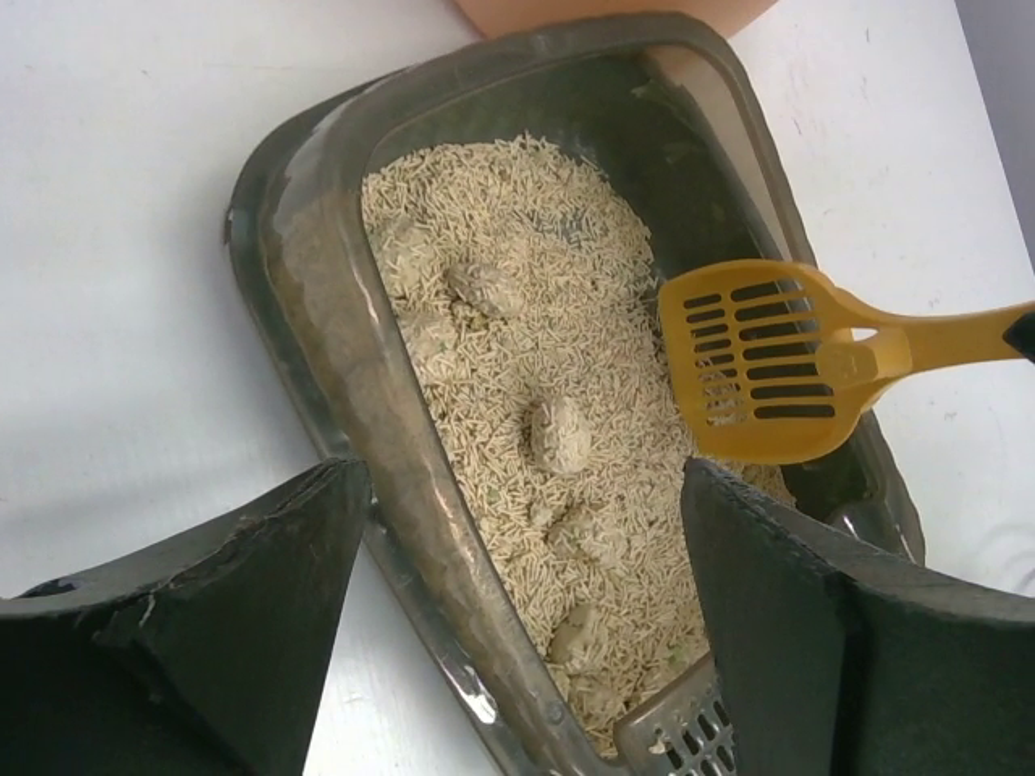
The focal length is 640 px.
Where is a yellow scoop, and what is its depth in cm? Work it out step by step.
Pixel: (773, 375)
Edge pixels: (820, 455), (848, 292)
Apparent size = √((848 − 820)² + (455 − 292)²) = 165 px
Actual size ≈ 7.5 cm
Distance = focal length × actual size ÷ apparent size = 640 × 7.5 ÷ 165 = 29.1 cm
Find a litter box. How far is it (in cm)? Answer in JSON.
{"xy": [644, 96], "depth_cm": 33.0}
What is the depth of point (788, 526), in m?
0.099
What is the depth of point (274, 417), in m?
0.279
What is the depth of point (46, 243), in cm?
25.0
